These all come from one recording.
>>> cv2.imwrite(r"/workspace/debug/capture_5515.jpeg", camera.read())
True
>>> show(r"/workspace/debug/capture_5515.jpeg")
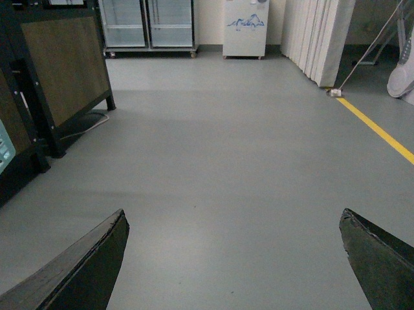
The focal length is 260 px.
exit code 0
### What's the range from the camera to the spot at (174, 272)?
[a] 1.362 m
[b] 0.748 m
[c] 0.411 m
[b]

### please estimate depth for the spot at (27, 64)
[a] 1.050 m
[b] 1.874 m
[a]

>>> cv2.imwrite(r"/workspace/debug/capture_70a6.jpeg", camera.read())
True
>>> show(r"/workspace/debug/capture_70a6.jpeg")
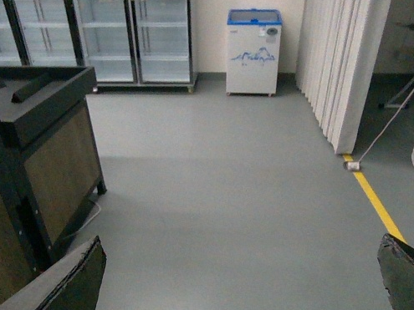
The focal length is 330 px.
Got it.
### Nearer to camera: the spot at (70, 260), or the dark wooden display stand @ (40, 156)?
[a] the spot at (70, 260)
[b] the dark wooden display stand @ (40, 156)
[a]

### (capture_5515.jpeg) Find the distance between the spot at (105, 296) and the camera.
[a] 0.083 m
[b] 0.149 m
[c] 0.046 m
[a]

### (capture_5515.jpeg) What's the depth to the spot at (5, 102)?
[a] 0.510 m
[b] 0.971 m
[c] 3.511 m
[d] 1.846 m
[b]

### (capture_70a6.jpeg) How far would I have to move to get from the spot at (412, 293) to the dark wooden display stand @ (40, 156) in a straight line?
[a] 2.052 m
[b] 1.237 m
[b]

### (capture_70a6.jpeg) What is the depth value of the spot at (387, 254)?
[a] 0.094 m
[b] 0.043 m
[a]

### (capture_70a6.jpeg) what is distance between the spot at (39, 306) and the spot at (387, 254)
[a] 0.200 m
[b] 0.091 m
[b]

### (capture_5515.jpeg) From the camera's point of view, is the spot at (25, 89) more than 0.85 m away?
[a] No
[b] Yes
[b]

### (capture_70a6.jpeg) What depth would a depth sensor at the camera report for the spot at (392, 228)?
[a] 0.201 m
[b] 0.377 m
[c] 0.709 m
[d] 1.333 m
[d]

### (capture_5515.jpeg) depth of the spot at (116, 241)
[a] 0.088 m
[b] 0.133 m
[a]

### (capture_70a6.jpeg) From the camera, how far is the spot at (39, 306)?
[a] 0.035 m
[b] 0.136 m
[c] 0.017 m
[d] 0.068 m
[d]

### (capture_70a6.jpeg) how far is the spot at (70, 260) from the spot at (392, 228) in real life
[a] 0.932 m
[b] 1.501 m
[b]

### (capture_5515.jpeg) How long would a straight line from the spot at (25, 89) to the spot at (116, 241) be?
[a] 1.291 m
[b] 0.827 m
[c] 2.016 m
[a]

